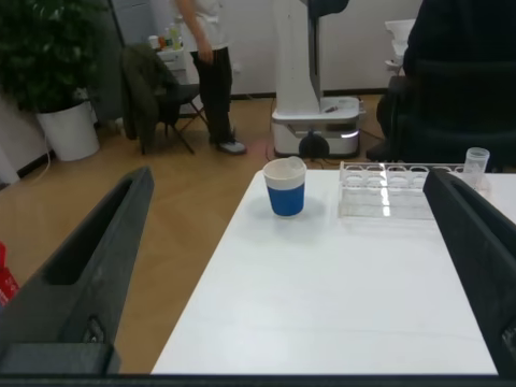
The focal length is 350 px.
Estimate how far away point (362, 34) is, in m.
3.232
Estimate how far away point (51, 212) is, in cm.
214.6
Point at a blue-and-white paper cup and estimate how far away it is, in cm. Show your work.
Position in the image: (285, 170)
Opposite edges: (283, 159), (292, 216)
Apparent size = √((292 − 283)² + (216 − 159)²) = 58 px
Physical size ≈ 10.5 cm
Depth = focal length × physical size / apparent size = 350 × 10.5 / 58 = 63.4 cm
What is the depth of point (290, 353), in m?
0.418
